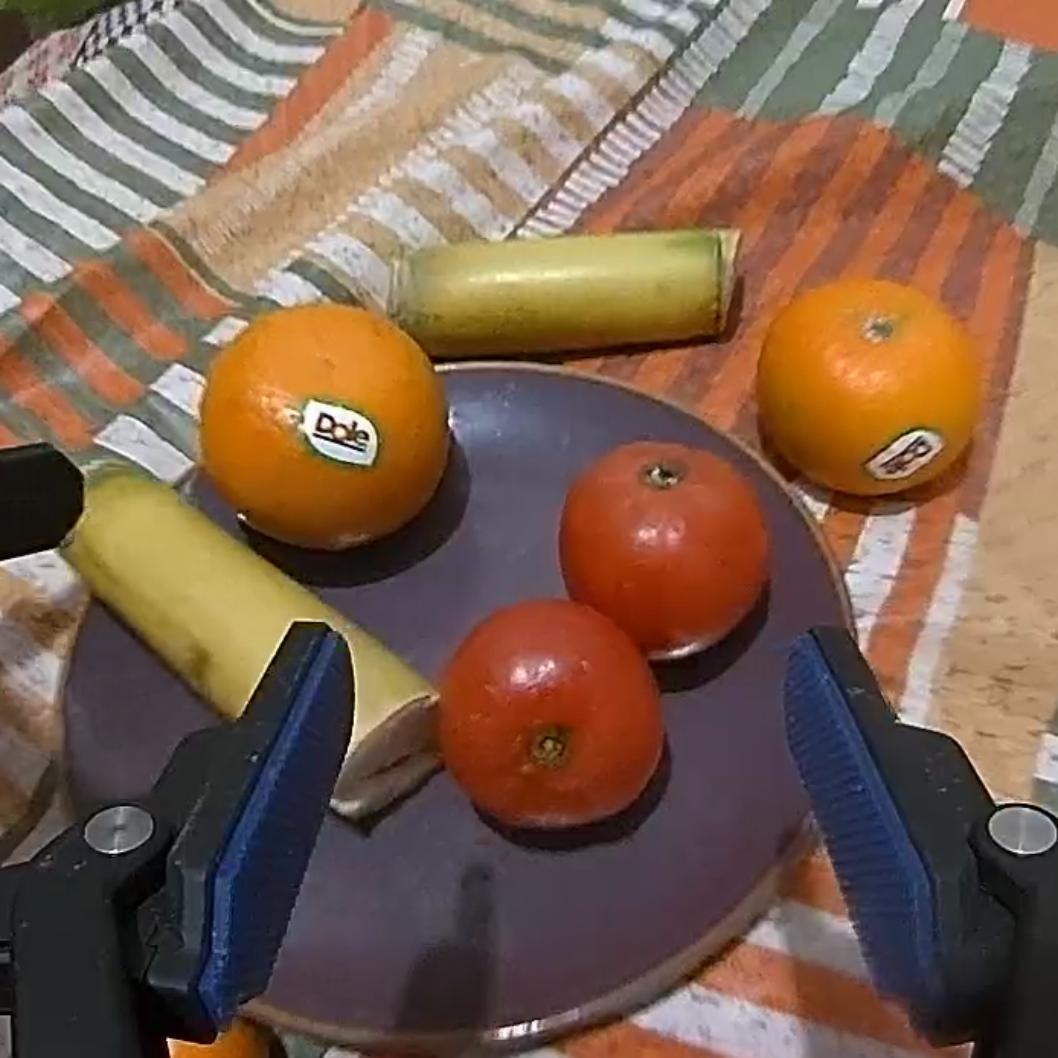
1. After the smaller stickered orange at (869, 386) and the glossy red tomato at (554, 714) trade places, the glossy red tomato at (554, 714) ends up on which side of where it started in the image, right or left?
right
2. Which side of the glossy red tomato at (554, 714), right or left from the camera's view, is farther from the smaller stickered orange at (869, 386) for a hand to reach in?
left
